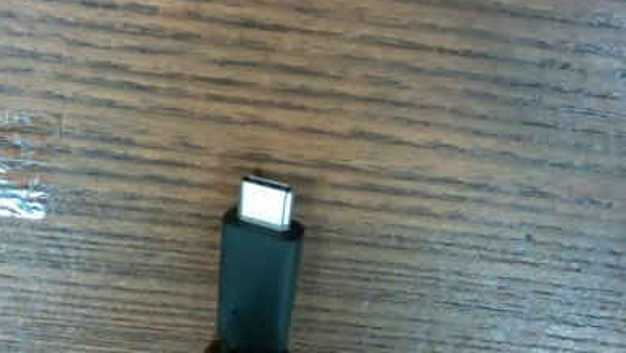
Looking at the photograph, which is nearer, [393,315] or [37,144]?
[37,144]

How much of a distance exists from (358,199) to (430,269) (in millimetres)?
19

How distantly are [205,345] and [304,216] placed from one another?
3.2cm

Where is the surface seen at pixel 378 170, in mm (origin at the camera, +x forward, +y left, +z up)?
(81, -10, 1)

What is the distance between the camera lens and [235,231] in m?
0.077

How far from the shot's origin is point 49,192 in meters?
0.077

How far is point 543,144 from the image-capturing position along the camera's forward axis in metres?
0.083

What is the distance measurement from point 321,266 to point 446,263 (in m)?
0.021

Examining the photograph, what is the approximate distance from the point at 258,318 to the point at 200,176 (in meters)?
0.024

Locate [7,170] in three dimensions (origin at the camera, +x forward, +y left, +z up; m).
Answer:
(0.074, 0.047, 0.001)

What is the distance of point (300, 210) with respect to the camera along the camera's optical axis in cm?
8.3

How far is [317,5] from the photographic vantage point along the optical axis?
0.070 metres

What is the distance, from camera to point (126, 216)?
8.0cm

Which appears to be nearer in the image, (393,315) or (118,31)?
(118,31)

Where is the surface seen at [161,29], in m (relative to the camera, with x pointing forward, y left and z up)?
(0.069, 0.021, 0.020)

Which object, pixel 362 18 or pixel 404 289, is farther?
pixel 404 289

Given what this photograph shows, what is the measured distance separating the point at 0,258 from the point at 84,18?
4.3 centimetres

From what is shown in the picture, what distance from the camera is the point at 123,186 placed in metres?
0.078

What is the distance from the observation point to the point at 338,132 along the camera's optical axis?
7.8 centimetres

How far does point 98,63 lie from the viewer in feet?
0.229

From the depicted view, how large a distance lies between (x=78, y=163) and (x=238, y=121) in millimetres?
25
